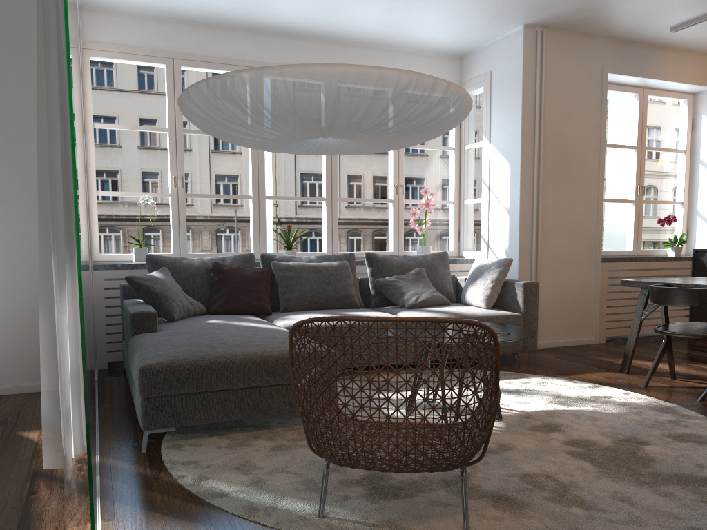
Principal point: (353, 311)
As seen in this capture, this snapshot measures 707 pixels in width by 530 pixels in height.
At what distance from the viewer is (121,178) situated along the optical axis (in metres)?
57.2

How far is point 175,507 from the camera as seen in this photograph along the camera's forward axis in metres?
2.19

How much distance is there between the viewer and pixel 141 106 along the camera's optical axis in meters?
56.6

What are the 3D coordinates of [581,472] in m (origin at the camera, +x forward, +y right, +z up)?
(2.48, 0.93, -0.66)

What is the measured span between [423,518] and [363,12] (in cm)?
418

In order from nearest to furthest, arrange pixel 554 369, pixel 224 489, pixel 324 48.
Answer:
pixel 224 489 < pixel 554 369 < pixel 324 48

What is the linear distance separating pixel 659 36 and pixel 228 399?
5112mm

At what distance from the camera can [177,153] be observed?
5.08 meters

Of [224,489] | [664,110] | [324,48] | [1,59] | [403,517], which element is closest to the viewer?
[403,517]

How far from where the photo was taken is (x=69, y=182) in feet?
8.08

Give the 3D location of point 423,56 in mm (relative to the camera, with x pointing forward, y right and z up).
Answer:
(5878, 675, 2446)

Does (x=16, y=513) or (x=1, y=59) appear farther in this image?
(x=1, y=59)

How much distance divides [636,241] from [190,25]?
4670 mm

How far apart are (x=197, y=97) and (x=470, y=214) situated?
98.4ft

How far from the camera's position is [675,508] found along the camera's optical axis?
213cm

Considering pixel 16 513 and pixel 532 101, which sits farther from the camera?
pixel 532 101

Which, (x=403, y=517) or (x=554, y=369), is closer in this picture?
(x=403, y=517)

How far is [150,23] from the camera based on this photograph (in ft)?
16.1

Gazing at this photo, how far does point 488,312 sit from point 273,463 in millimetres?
2596

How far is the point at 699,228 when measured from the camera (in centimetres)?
634

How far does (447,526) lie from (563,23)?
15.3ft

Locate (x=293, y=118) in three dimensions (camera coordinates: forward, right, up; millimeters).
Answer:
(2650, -262, 836)

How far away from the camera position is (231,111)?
8.73 ft
